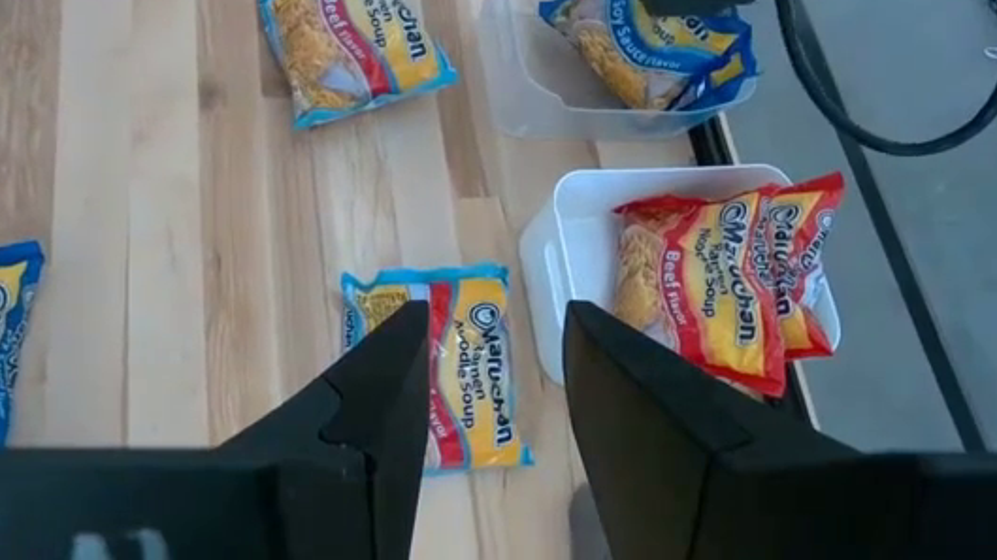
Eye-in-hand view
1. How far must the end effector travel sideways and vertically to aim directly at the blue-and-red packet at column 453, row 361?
Jog 6 millimetres to the left and 156 millimetres down.
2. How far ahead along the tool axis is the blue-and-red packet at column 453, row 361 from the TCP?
228 millimetres in the pointing direction.
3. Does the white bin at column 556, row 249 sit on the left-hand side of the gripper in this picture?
nope
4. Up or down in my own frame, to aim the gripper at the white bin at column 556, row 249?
To aim directly at the white bin at column 556, row 249, the end effector must shift, in its own frame, down.
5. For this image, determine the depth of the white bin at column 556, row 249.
Somewhere near 388 millimetres.
